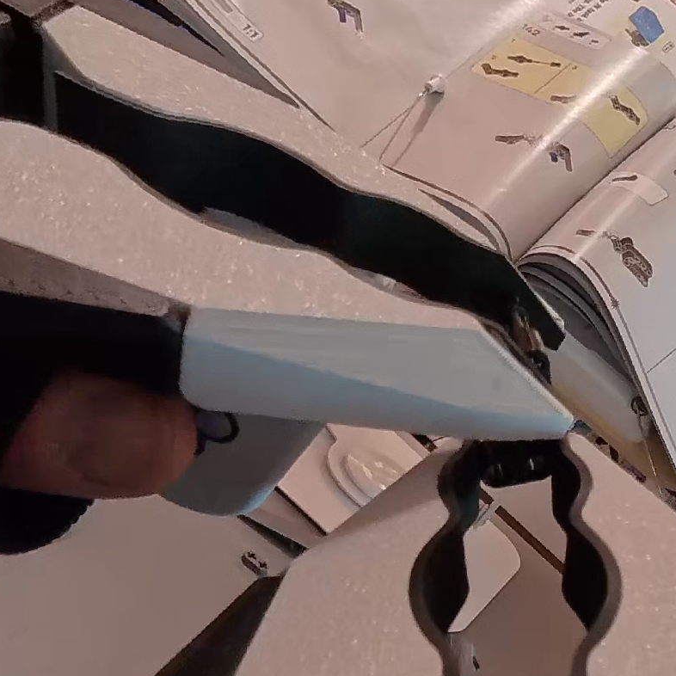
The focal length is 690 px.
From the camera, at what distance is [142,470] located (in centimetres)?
11.3

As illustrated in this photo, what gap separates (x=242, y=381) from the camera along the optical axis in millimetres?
105

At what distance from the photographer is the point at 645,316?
0.351m

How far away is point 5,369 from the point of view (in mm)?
109

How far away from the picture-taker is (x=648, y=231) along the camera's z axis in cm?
37.3

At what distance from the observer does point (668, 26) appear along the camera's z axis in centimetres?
52.3

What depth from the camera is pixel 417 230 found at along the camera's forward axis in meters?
0.140

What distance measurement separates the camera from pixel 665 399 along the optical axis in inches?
13.61

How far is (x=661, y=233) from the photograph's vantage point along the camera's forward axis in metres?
0.377
